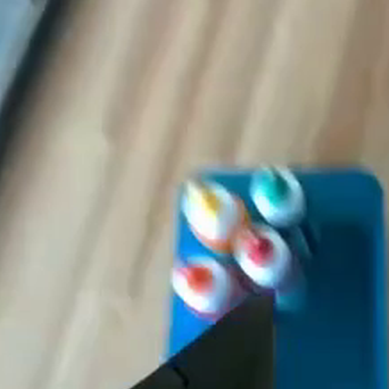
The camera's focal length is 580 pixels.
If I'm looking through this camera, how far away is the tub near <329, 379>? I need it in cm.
36.4 cm.

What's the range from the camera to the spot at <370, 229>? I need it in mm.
364 mm.

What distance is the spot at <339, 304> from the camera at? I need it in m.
0.379 m.

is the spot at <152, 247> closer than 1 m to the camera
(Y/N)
Y.

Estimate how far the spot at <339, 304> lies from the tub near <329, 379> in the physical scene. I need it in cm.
5.0 cm.

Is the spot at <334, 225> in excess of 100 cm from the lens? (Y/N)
N.

